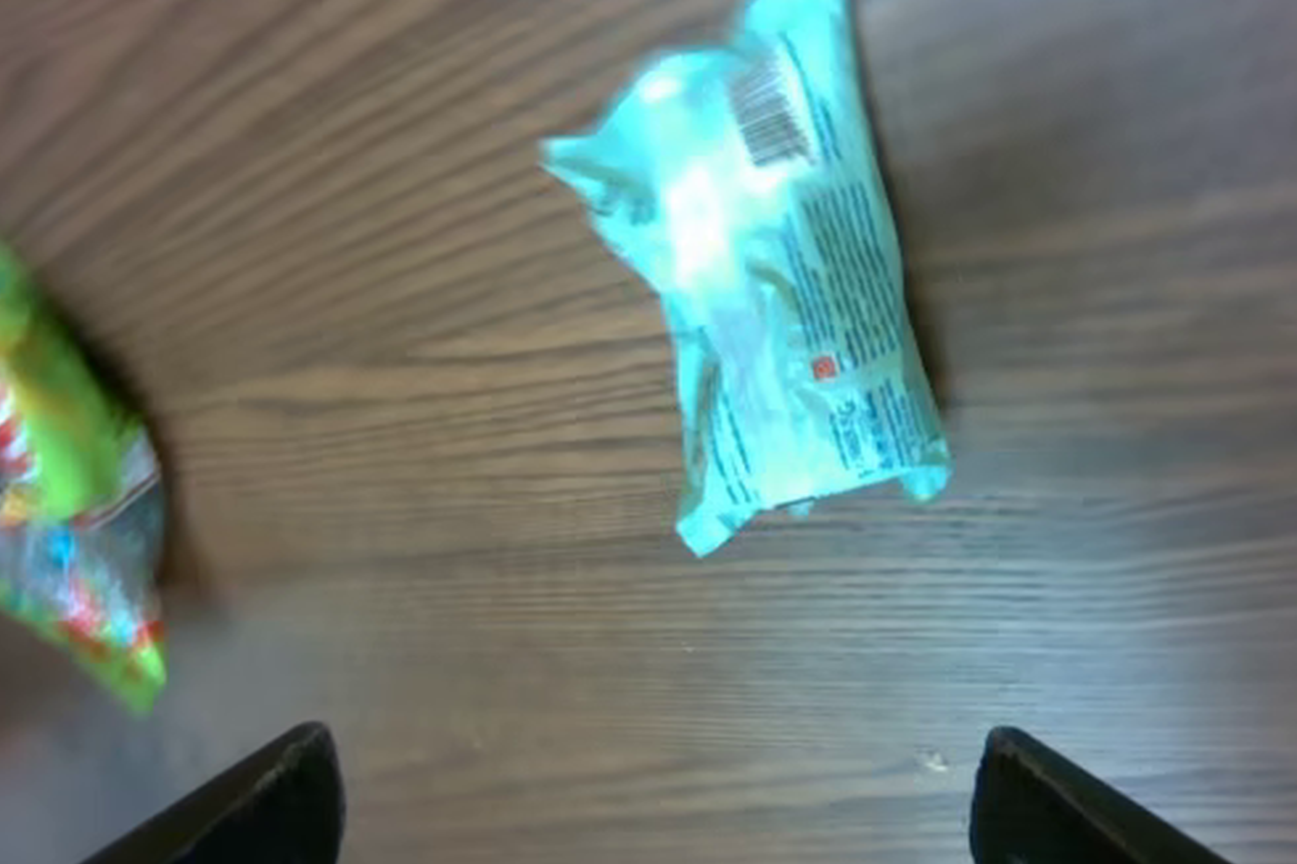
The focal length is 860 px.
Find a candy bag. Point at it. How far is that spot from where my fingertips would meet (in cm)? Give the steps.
Where the fingertips would meet: pixel (650, 773), depth ≈ 9.5 cm
Candy bag: pixel (722, 173), depth ≈ 19.3 cm
Ahead = object depth - fingertip depth = 19.3 - 9.5 = 9.8 cm
Right of the fingertips ≈ 1.6 cm
Down from the fingertips ≈ -9.9 cm
Total distance = sqrt(ahead^2 + right^2 + down^2) = sqrt(9.8^2 + 1.6^2 + (-9.9)^2) = 14.0 cm
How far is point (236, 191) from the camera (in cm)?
27.5
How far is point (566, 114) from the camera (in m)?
0.230
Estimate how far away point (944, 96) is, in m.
0.200
